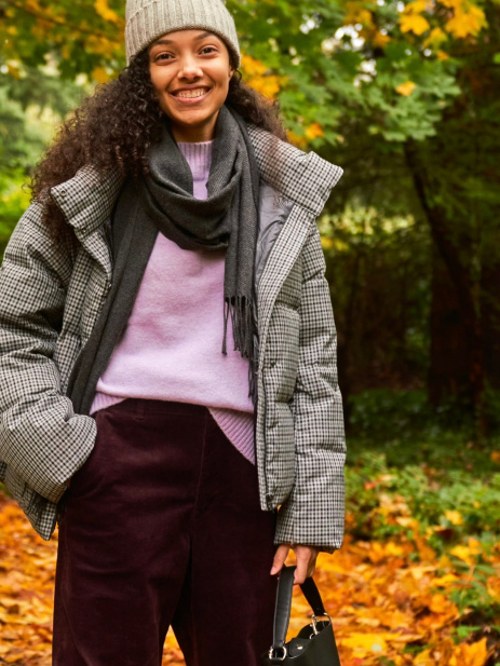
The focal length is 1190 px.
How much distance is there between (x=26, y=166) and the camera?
15099 mm

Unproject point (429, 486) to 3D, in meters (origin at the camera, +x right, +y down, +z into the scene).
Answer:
(1.20, 1.03, 7.99)

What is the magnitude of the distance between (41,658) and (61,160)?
2767 millimetres

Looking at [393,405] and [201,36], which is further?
[393,405]

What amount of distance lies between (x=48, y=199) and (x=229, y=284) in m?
0.42

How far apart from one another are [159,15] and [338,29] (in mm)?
5755

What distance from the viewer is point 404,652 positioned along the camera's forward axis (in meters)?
4.81

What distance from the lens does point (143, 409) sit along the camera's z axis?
2432mm

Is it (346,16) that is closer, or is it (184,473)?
(184,473)

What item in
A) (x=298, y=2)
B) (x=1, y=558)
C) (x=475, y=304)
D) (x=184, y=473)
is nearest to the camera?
(x=184, y=473)

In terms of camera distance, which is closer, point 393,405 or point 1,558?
point 1,558

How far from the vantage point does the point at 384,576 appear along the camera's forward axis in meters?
5.88

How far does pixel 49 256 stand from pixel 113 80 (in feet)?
1.51

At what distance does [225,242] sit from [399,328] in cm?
1262

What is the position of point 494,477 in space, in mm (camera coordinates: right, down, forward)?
(1671, 998, 8218)

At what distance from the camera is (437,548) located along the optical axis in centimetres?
600

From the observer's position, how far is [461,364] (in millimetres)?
13056

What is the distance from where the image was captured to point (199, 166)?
2.60 metres

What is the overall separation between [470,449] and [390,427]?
1.35m

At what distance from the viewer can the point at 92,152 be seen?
2.51 metres

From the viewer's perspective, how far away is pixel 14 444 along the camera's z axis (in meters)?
2.33

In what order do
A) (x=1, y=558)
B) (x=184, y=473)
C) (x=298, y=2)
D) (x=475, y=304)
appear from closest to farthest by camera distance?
(x=184, y=473) → (x=1, y=558) → (x=298, y=2) → (x=475, y=304)

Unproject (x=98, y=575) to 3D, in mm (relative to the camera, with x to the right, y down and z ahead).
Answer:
(-309, 496, 2383)
